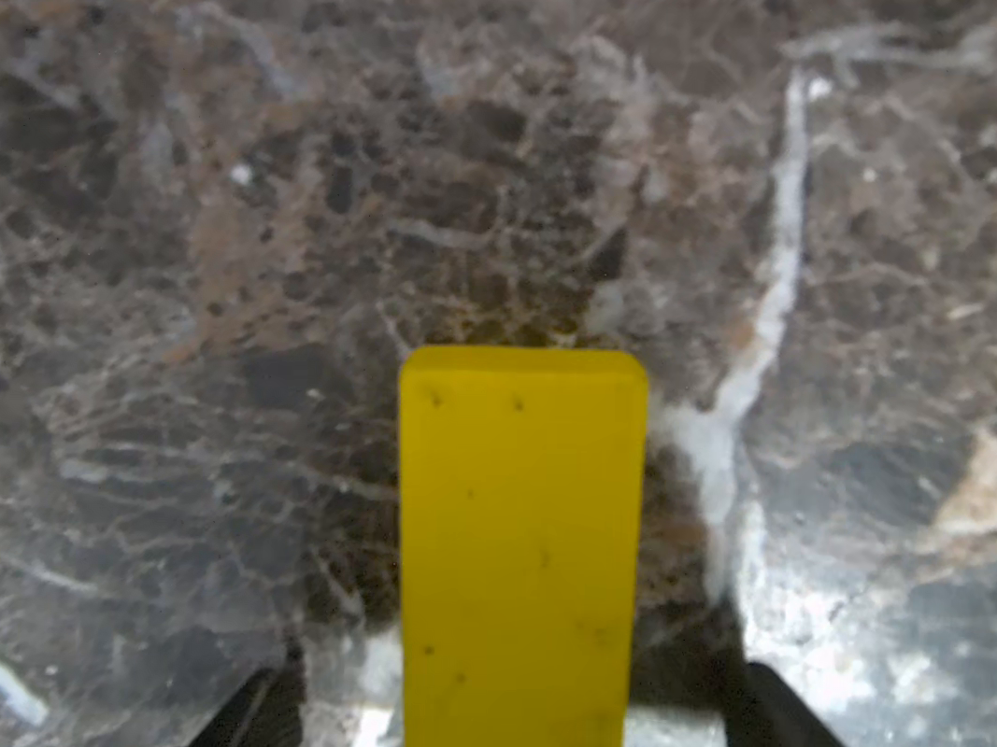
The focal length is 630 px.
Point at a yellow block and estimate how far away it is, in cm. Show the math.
Pixel: (519, 425)
Edges: (403, 630), (630, 630)
Size in pixels = 630 − 403 = 227 px
Physical size ≈ 2.8 cm
Depth = focal length × physical size / size in pixels = 630 × 2.8 / 227 = 7.8 cm
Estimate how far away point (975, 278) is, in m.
0.084
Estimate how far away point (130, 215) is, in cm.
8.7
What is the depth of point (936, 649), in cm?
9.4
